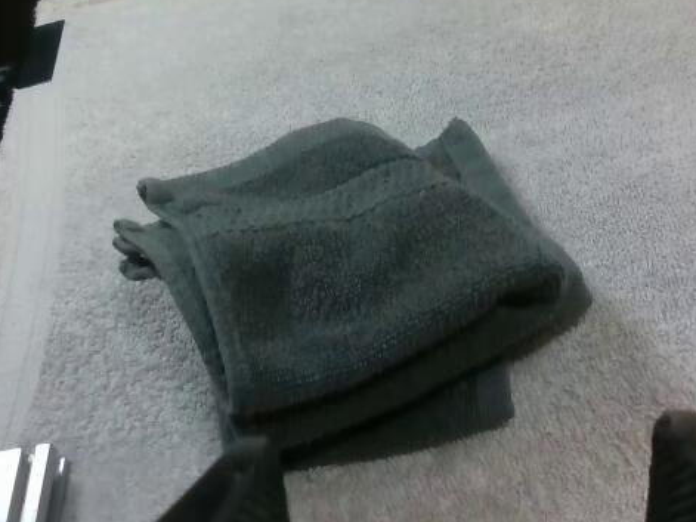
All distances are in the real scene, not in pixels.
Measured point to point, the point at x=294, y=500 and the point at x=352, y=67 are twenty-seven centimetres apart.
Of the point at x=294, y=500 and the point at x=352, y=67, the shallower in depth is the point at x=294, y=500.
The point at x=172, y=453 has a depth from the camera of thirty-seven centimetres.
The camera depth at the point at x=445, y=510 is thirty-two centimetres.
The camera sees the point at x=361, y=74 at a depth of fifty-one centimetres.
